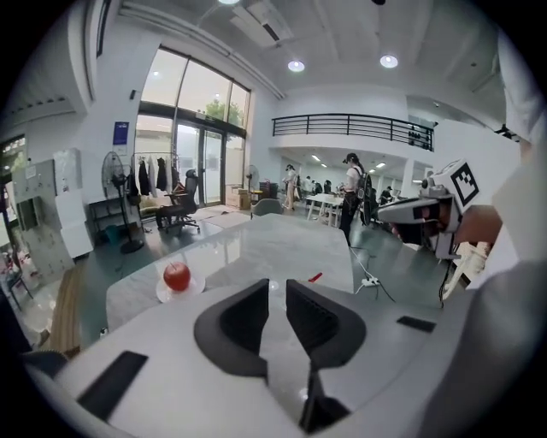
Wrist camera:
Input: Need to know how much deeper point x=167, y=192 is than the stick at pixel x=315, y=278.
Output: 1.92 m
Input: Which is the more faraway one, point x=270, y=115 or point x=199, y=188?
Output: point x=270, y=115
Input: Point x=364, y=250 or point x=362, y=283: which one is farther away from the camera?
Output: point x=364, y=250
Input: Find the depth of point x=188, y=145.
Output: 2.82 m
Input: How far is point x=191, y=238 from where the picture was taken?
Output: 2.03 m
Input: If I drew a straight line from the stick at pixel x=315, y=278 to point x=199, y=188, how long would it be?
Output: 4.06 m
Input: Any idea how far point x=188, y=145 is from point x=167, y=192?
Output: 1.47 m
